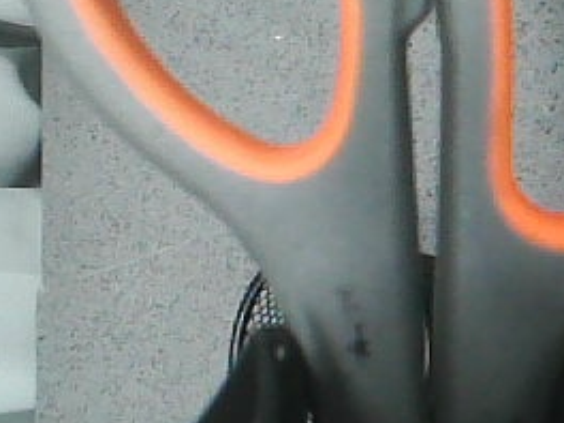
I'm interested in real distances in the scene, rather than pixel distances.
Say how far the point at <351, 257> is from the point at <372, 56>. Reply in plain English.
Answer: They're about 21 mm apart.
Camera distance of the point at <259, 69>? Reply in plain English.
Answer: The depth is 554 mm.
How far into the scene is the point at <142, 212>, counting from the camera? Reply in plain English.
Answer: It's roughly 591 mm from the lens.
What's farther from the viewpoint: the point at <114, 274> or the point at <351, 257>? Reply in plain English.
Answer: Farther: the point at <114, 274>
What distance separates the point at <259, 69> from the point at <184, 75>? Reply in plain English.
Answer: ~55 mm
Camera-to-point at <372, 56> range? Reply in plain English.
Answer: Close to 106 mm.
I'd like to know the distance between the point at <238, 293> and the point at <114, 274>. Reply in plain English.
Answer: I'd say 92 mm.
what is distance of the point at <238, 293> to the camera
Reply in plain English.
Answer: 535 mm from the camera.
